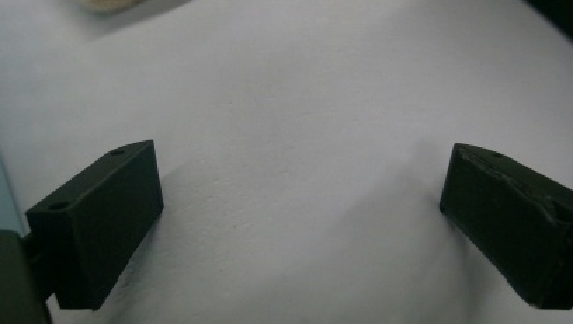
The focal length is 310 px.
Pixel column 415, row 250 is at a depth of 0.095m.
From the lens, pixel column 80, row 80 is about 0.116m away.
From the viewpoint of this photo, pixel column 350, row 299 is 0.088m away.
